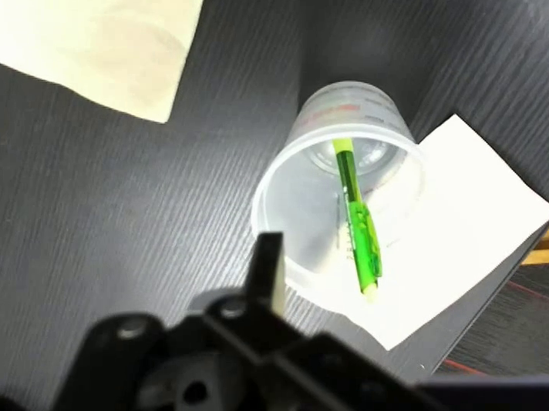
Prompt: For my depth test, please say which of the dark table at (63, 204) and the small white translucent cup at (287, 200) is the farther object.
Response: the dark table

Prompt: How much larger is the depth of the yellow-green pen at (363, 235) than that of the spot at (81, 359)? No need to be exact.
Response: 7 inches

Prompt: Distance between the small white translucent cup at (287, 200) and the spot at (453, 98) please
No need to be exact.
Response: 5 inches

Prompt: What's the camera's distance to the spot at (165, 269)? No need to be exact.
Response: 17 inches

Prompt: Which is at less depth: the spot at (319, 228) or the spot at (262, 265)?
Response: the spot at (262, 265)

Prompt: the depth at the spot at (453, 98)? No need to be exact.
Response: 13 inches

